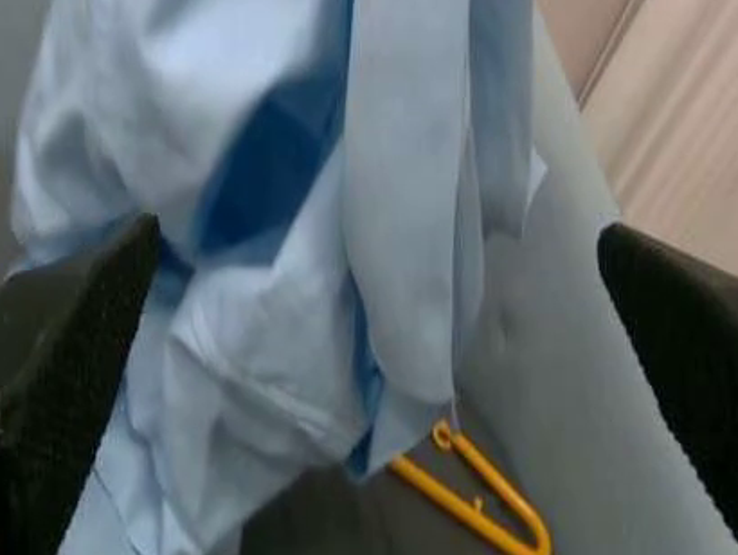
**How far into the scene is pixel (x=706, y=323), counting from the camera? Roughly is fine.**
0.10 m

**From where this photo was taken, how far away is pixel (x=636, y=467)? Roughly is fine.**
0.50 m

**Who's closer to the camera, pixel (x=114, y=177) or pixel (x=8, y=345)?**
pixel (x=8, y=345)

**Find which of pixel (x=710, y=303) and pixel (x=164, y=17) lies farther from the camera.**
pixel (x=164, y=17)

